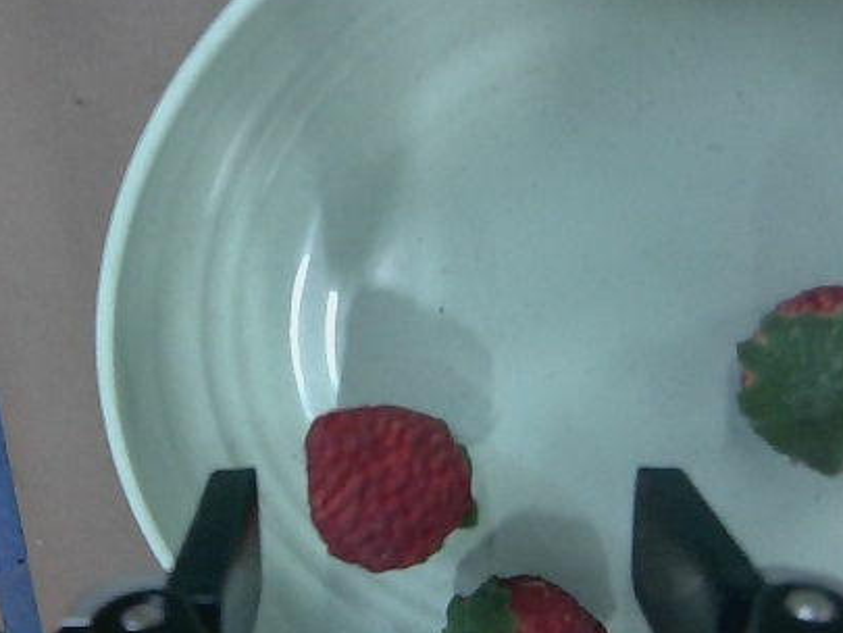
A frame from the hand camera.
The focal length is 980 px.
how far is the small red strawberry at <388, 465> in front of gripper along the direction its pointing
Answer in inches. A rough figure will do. 1
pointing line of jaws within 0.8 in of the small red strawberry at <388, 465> Yes.
